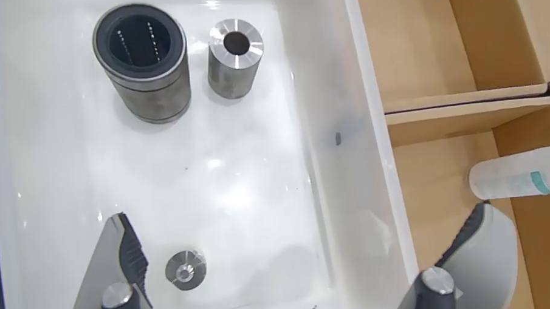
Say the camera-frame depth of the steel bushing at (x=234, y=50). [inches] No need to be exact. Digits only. 8
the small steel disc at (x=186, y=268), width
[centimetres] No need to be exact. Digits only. 3
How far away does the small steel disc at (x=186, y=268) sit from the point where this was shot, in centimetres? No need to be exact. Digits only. 22
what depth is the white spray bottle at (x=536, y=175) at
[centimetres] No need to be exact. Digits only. 23
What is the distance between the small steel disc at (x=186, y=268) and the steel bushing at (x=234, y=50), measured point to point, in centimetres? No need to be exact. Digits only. 17
